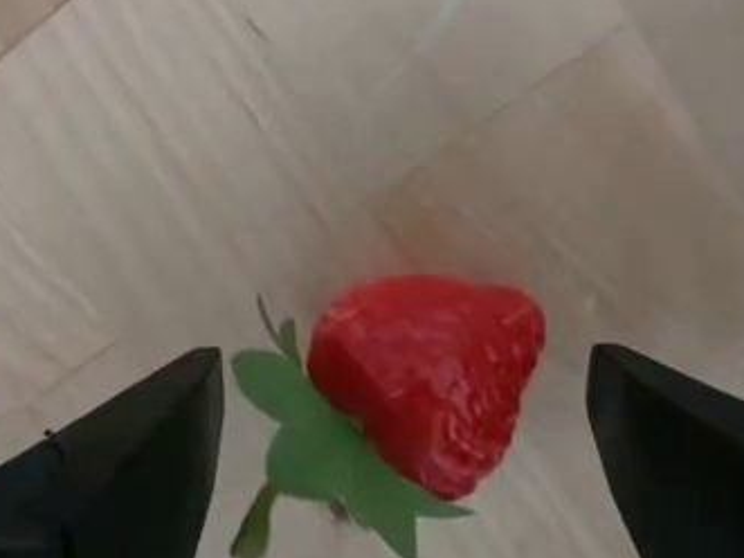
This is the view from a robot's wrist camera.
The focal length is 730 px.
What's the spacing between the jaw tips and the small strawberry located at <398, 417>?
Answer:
17 millimeters
